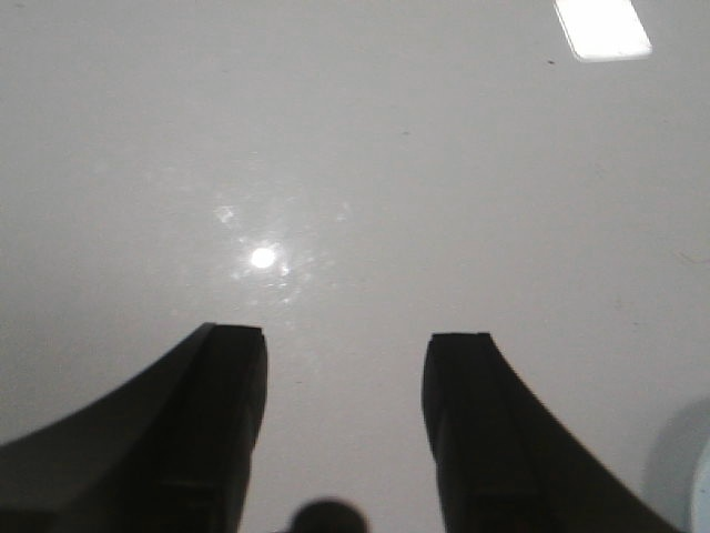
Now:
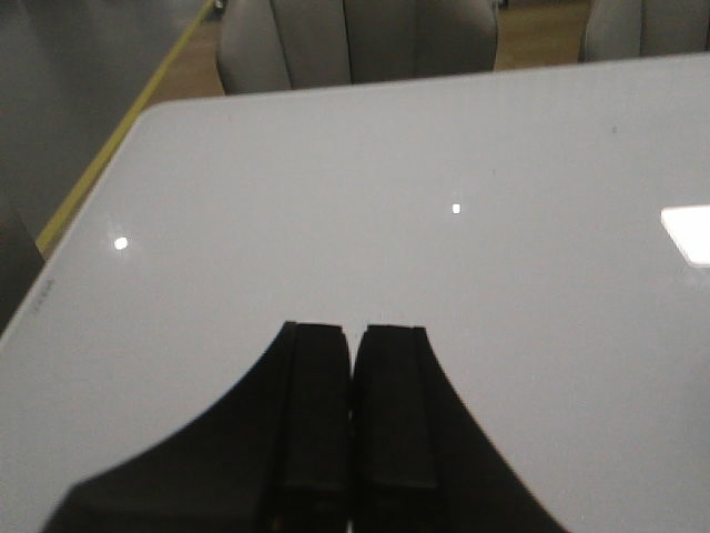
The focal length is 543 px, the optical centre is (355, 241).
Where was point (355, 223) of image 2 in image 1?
[235, 220]
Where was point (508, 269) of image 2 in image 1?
[428, 304]
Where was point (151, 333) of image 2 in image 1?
out of view
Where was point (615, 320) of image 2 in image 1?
[544, 387]
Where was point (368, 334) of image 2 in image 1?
on the gripper
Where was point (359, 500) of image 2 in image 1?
on the gripper
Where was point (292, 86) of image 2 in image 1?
out of view
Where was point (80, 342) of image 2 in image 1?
out of view
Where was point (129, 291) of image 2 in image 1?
out of view
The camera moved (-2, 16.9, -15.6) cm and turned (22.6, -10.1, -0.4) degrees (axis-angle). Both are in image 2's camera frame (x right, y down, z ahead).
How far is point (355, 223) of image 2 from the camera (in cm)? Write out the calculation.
Same point in image 1: (235, 220)
Lens distortion: small
Corrected for the turn = (235, 220) rotated by (-22.6, 10.1, 0.4) degrees = (329, 441)
Parallax in y = 441 - 223 = 218 px
Pixels from centre = 441 - 241 = 200 px
Depth = (focal length * move down - pixels from centre * move ahead) / parallax = (543 * 16.9 - 200 * (-15.6)) / 218 = (9176.7 - (-3120)) / 218 = 12296.7 / 218 = 56.4 cm
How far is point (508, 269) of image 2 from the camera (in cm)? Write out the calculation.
Same point in image 1: (428, 304)
Lens distortion: small
Corrected for the turn = (428, 304) rotated by (-22.6, 10.1, 0.4) degrees = (547, 555)
Parallax in y = 555 - 269 = 286 px
Pixels from centre = 555 - 241 = 314 px
Depth = (focal length * move down - pixels from centre * move ahead) / parallax = (543 * 16.9 - 314 * (-15.6)) / 286 = (9176.7 - (-4898.4)) / 286 = 14075.1 / 286 = 49.2 cm
